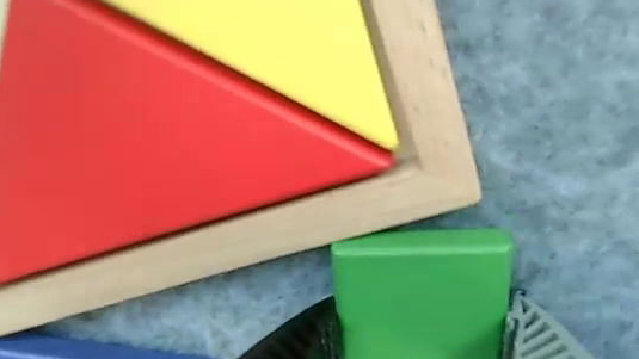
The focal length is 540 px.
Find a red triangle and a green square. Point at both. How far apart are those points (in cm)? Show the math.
Red triangle: pixel (128, 140), depth ≈ 10.9 cm
Green square: pixel (423, 295), depth ≈ 11.9 cm
Difference across the image ≈ 6.9 cm
Depth difference = 11.9 - 10.9 = 1.0 cm
Distance = √(difference across the image² + depth difference²) = √(6.9² + 1.0²) = 7.0 cm
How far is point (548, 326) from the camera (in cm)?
11.1
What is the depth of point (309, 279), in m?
0.132
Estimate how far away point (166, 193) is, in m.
0.114
